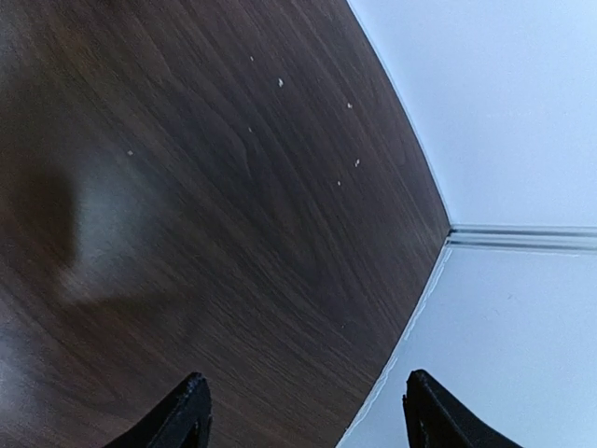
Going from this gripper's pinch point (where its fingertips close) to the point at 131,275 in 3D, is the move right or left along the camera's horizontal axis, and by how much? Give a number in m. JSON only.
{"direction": "left", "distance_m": 0.107}

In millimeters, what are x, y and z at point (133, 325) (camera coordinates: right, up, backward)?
(-107, -65, -173)

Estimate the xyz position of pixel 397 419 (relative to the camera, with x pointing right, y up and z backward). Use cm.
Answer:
(12.0, -25.0, -33.5)

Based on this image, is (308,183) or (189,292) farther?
(308,183)

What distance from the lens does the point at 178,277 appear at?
0.194 meters

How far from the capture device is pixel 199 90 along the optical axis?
0.200 metres

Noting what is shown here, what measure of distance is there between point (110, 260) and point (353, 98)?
267 millimetres

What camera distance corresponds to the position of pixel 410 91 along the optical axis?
0.385 meters

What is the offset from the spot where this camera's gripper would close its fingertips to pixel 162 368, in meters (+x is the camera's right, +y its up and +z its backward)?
(-0.096, -0.044, -0.091)

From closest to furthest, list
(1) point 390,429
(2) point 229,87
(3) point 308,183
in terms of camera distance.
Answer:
1. (2) point 229,87
2. (3) point 308,183
3. (1) point 390,429

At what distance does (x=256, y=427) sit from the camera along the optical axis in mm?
232

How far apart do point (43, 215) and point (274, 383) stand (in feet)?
0.710

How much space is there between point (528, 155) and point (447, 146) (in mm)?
120

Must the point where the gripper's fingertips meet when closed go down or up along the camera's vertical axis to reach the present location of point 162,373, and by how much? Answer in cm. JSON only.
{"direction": "down", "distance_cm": 4.8}

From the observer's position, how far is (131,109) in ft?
0.556

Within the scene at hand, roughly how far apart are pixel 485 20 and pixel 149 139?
352 millimetres

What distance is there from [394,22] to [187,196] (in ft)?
1.056

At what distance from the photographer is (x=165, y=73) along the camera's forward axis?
0.598 ft

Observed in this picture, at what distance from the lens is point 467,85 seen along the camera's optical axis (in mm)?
332

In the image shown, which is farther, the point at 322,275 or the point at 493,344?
the point at 493,344

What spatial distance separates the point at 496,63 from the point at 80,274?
0.436 m

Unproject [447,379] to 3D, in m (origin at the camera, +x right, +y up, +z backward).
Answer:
(0.187, -0.204, -0.347)

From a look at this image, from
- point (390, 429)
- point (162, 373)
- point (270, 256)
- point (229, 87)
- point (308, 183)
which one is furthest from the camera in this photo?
point (390, 429)

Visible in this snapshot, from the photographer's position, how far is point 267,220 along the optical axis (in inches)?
9.50

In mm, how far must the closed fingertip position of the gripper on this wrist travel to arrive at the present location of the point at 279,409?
195

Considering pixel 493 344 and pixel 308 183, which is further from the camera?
pixel 493 344

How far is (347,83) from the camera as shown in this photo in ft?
0.994
